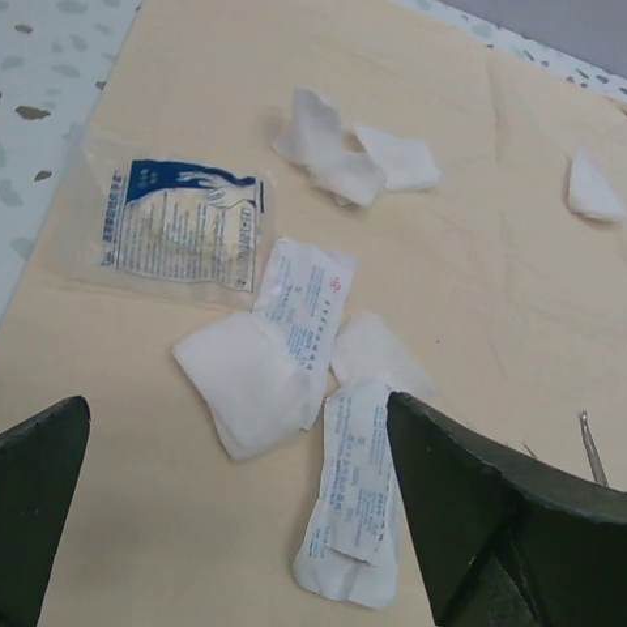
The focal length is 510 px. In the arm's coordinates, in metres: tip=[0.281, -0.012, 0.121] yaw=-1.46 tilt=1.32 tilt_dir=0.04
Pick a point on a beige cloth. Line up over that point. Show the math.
Beige cloth: pixel (534, 312)
Where the gripper would land: (179, 469)
Gap right in the picture ≈ 0.244 m
Gap up in the picture ≈ 0.122 m
Picture right, in the arm's axes = (cos(yaw), sin(yaw)) = (cos(-1.46), sin(-1.46)) = (0.111, -0.994)
Picture up, in the arm's axes = (-sin(yaw), cos(yaw)) = (0.994, 0.111)
Move = gap right × picture right + gap up × picture up = 0.244 × (0.111, -0.994) + 0.122 × (0.994, 0.111) = (0.148, -0.229) m
Goal = tip + move = (0.281, -0.012) + (0.148, -0.229) = (0.429, -0.241) m
Distance to move = √(0.148² + (-0.229)²) = 0.273 m
Lined up already (within 0.02 m)? 0.273 ≥ 0.02, so no
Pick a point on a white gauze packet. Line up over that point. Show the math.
White gauze packet: pixel (345, 562)
Where the gripper would land: (179, 469)
Gap right in the picture ≈ 0.081 m
Gap up in the picture ≈ -0.040 m
Picture right, in the arm's axes = (cos(yaw), sin(yaw)) = (cos(-1.46), sin(-1.46)) = (0.111, -0.994)
Picture up, in the arm's axes = (-sin(yaw), cos(yaw)) = (0.994, 0.111)
Move = gap right × picture right + gap up × picture up = 0.081 × (0.111, -0.994) + (-0.040) × (0.994, 0.111) = (-0.031, -0.085) m
Goal = tip + move = (0.281, -0.012) + (-0.031, -0.085) = (0.250, -0.097) m
Distance to move = √((-0.031)² + (-0.085)²) = 0.090 m
Lined up already (within 0.02 m)? 0.090 ≥ 0.02, so no
